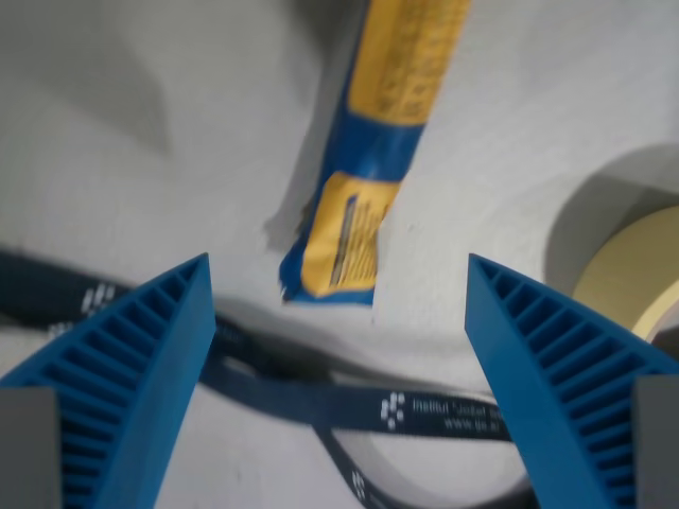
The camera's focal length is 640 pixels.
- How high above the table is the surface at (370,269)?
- Relative to the table, the height of the surface at (370,269) is 25 millimeters.
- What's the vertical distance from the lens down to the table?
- The lens's height over the table is 251 millimeters.
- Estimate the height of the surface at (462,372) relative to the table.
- The surface at (462,372) is 0 millimeters above the table.
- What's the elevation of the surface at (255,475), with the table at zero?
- Relative to the table, the height of the surface at (255,475) is 0 millimeters.
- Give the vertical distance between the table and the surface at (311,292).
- Measured up from the table, the surface at (311,292) is at 28 millimeters.
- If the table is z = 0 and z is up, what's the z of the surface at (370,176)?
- The surface at (370,176) is 33 millimeters above the table.
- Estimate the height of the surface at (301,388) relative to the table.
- Measured up from the table, the surface at (301,388) is at 19 millimeters.
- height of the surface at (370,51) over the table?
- Measured up from the table, the surface at (370,51) is at 28 millimeters.
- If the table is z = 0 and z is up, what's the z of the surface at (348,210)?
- Measured up from the table, the surface at (348,210) is at 32 millimeters.
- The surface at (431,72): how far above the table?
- The surface at (431,72) is 33 millimeters above the table.
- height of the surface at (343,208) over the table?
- Measured up from the table, the surface at (343,208) is at 32 millimeters.
